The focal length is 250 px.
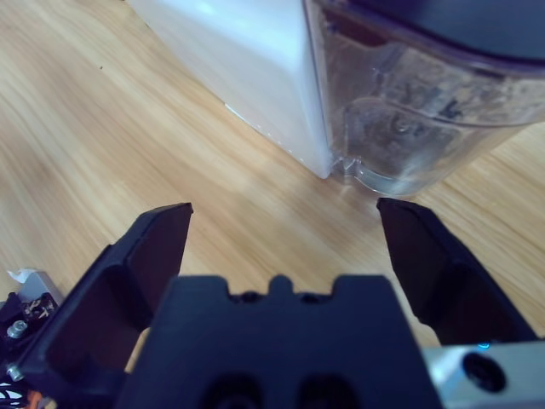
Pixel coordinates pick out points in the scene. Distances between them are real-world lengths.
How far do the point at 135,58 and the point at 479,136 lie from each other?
13.45 inches

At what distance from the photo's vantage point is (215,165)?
245 mm

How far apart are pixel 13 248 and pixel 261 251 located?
31.9cm

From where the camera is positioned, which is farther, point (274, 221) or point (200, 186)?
point (200, 186)

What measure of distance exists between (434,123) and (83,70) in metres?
0.39

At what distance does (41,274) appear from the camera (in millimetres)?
275

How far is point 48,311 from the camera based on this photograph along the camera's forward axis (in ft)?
0.81

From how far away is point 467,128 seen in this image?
6.6cm

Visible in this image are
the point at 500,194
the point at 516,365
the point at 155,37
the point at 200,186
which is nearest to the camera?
the point at 516,365

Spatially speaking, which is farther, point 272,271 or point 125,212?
point 125,212

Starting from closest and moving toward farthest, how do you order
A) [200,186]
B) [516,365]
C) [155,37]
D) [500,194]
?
[516,365] < [500,194] < [200,186] < [155,37]

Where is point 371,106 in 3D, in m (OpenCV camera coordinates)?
(0.029, -0.035, 0.080)

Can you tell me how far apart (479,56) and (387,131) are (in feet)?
0.15

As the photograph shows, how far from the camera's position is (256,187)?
23.2 cm

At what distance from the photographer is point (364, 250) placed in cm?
20.5

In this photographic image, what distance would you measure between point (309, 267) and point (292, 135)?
0.11 metres

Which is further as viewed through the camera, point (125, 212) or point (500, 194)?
point (125, 212)

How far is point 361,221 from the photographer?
20.8cm

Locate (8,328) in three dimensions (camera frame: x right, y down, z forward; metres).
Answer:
(-0.263, 0.109, 0.233)

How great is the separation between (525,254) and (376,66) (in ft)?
0.67

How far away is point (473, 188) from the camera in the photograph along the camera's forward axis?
0.624 ft

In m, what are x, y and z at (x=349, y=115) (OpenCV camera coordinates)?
(0.027, -0.039, 0.097)

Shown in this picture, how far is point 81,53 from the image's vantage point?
0.30m
